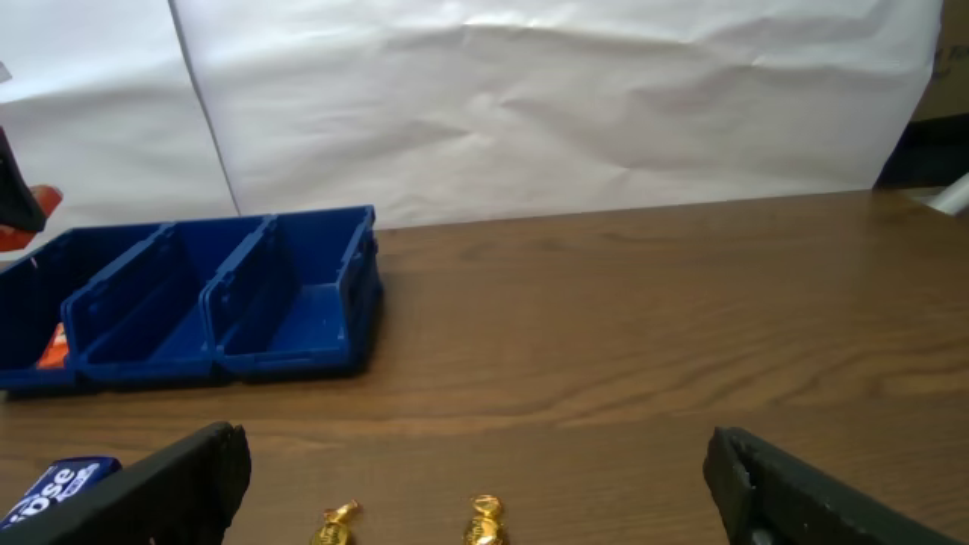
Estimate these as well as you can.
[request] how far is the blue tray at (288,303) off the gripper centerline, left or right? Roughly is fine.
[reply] Left 0.19 meters.
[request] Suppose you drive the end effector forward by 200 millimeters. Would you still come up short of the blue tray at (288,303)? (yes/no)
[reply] Yes.
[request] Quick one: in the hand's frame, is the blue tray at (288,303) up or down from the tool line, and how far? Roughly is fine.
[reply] Down 0.17 meters.
